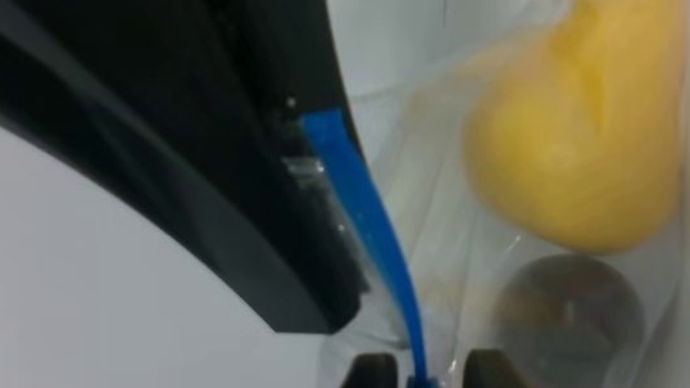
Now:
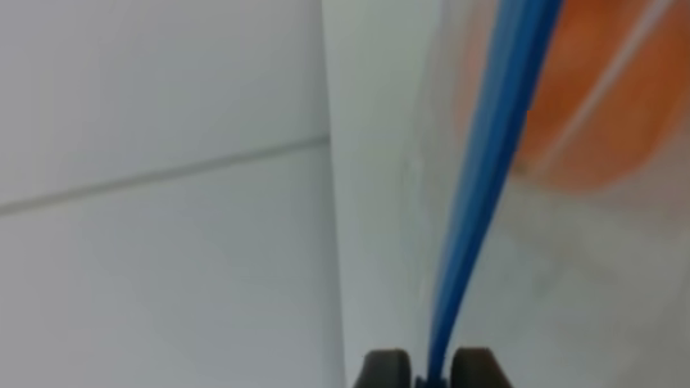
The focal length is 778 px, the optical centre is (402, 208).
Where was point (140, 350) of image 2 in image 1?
out of view
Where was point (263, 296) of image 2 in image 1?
out of view
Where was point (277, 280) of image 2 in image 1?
out of view
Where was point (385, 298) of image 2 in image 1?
out of view
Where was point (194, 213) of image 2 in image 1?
out of view
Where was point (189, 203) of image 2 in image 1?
out of view
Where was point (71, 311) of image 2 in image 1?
out of view
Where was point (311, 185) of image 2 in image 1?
out of view
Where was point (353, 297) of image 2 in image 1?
out of view
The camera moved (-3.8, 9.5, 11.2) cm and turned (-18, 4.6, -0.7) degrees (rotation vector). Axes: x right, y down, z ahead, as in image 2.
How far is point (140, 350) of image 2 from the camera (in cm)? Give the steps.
Match in image 1: out of view, so can't triangulate
Depth ≈ 54.0 cm
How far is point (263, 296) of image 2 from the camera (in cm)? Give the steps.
Match in image 1: out of view, so can't triangulate
Depth ≈ 57.4 cm
